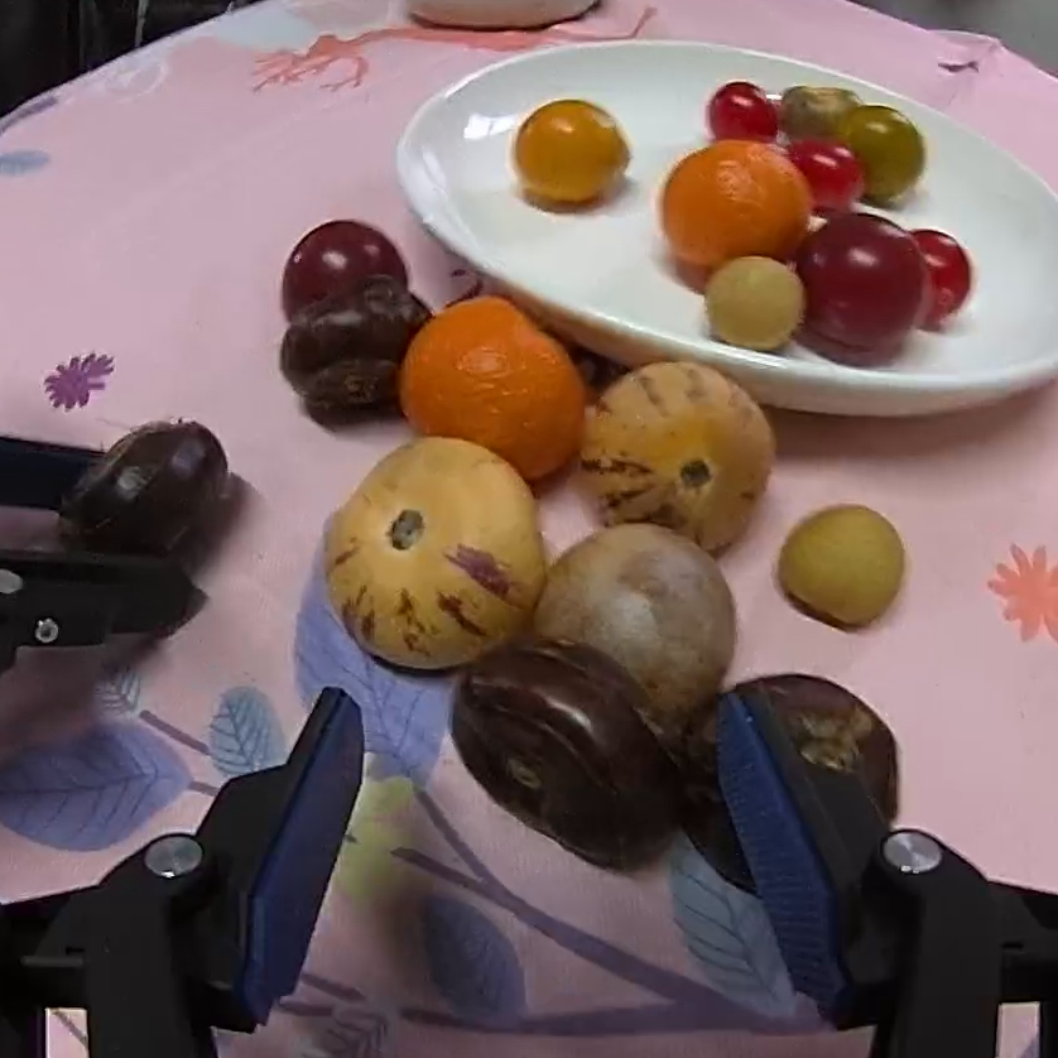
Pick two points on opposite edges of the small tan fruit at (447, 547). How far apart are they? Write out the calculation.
True size ~ 4.4 cm
Opposite edges: (341, 618), (529, 493)
Size in the image = sqrt((529 - 341)**2 + (618 - 493)**2) = 226 px
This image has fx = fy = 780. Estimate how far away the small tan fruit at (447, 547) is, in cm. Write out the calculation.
Distance = focal length * true size / size in the image = 780 * 4.4 / 226 = 15.2 cm
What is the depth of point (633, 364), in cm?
18.4
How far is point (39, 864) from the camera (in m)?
0.125
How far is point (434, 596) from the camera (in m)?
0.140
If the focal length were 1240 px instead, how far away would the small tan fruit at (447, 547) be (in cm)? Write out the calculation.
Distance = focal length * true size / size in the image = 1240 * 4.4 / 226 = 24.1 cm
